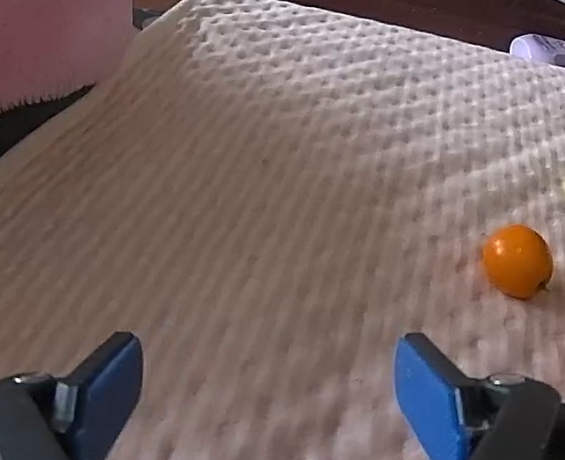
What's the depth to the spot at (x=526, y=186)?
a) 26.9 in b) 50.0 in c) 7.8 in d) 14.5 in
d) 14.5 in
What's the depth to the spot at (x=549, y=236)?
a) 13.1 in b) 8.3 in c) 5.3 in
a) 13.1 in
What's the depth to the spot at (x=411, y=263)?
a) 11.9 in b) 6.2 in
a) 11.9 in
What's the depth to the spot at (x=367, y=286)?
a) 20.4 in b) 11.3 in c) 36.6 in
b) 11.3 in
What's the depth to the spot at (x=474, y=337)?
a) 10.6 in b) 46.2 in c) 22.2 in d) 96.3 in
a) 10.6 in
What's the depth to the spot at (x=134, y=259)?
a) 22.2 in b) 11.0 in c) 5.5 in
b) 11.0 in
